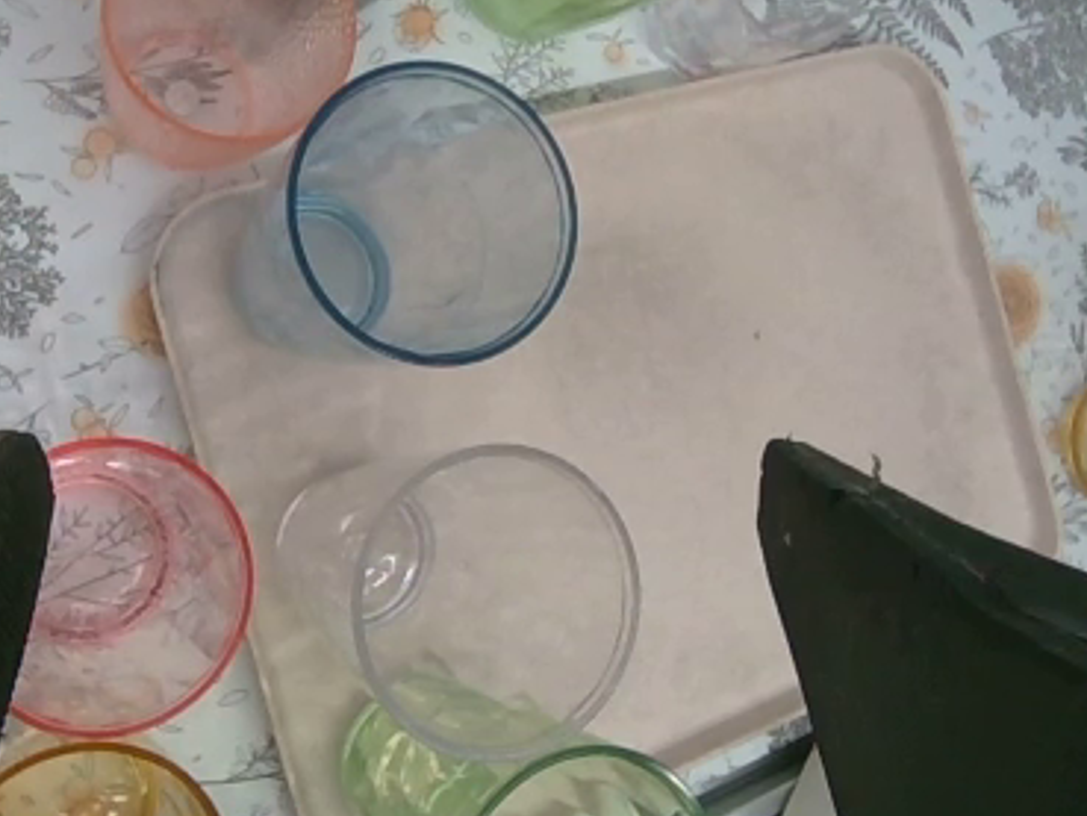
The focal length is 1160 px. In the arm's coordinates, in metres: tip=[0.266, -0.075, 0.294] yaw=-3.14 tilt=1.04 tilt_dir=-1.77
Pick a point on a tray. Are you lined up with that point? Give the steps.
Tray: pixel (785, 269)
Spot straight below the gripper: (187, 465)
Error right in the image ≈ 0.274 m
Error up in the image ≈ 0.088 m
Image right, in the arm's axes = (cos(yaw), sin(yaw)) = (cos(-3.14), sin(-3.14)) = (-1.000, -0.002)
Image up, in the arm's axes = (-sin(yaw), cos(yaw)) = (0.002, -1.000)
Move = error right × image right + error up × image up = 0.274 × (-1.000, -0.002) + 0.088 × (0.002, -1.000) = (-0.274, -0.089) m
Target = tip + move = (0.266, -0.075) + (-0.274, -0.089) = (-0.008, -0.164) m
Length of the move = √((-0.274)² + (-0.089)²) = 0.288 m
Lined up (within 0.02 m)? 0.288 ≥ 0.02, so no
